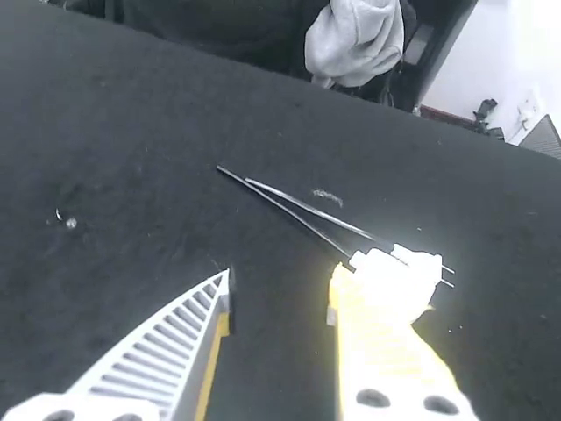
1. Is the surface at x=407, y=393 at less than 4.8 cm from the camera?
no
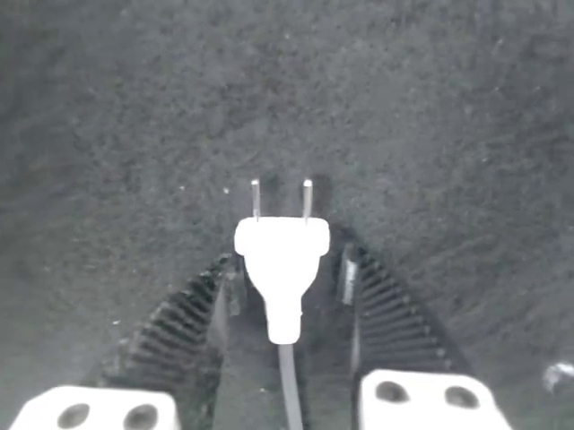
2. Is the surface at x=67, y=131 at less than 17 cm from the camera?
yes
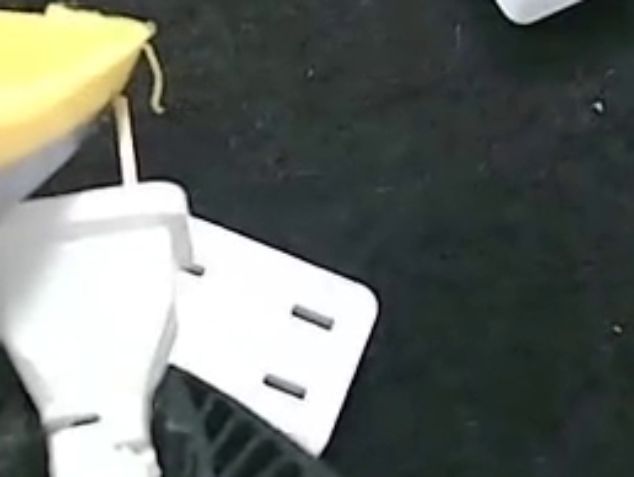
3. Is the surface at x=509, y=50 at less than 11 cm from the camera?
no
